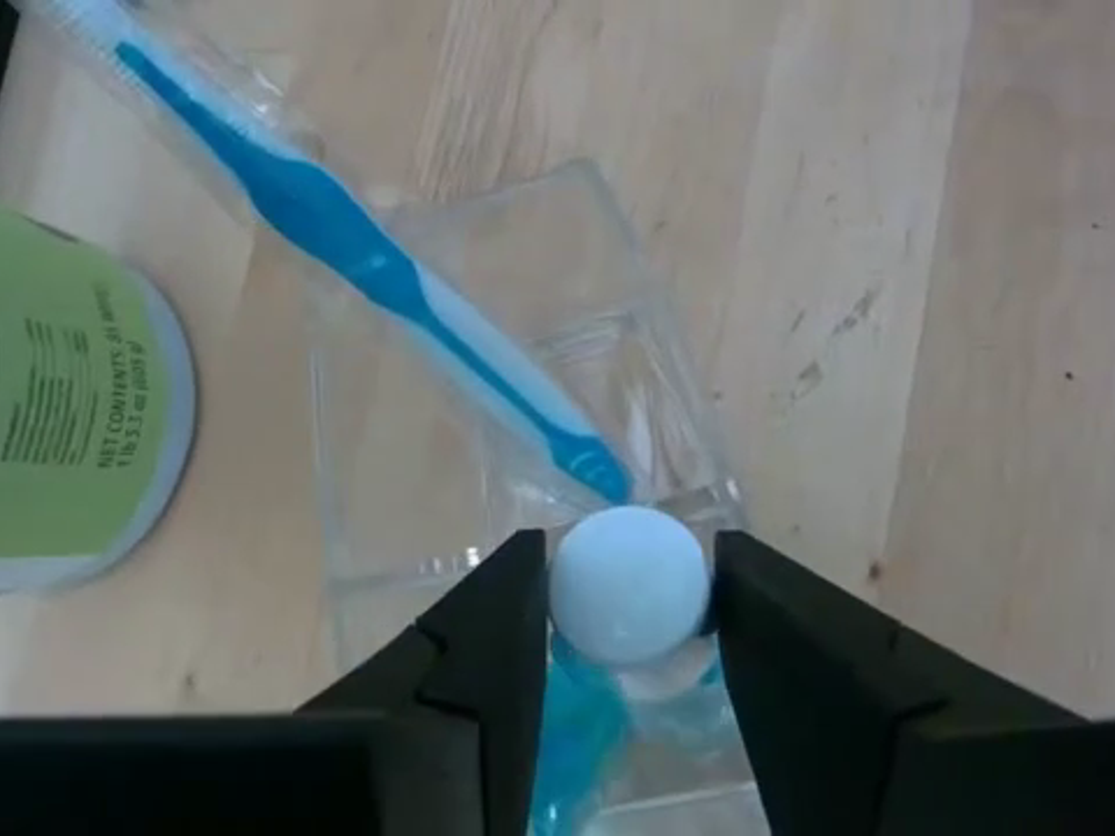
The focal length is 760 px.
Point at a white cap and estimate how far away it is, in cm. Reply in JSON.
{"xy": [628, 572], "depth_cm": 9.7}
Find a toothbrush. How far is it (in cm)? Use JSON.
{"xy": [303, 200], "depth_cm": 11.7}
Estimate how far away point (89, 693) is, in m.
0.221
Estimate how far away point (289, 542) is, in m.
0.212
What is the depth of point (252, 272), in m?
0.223
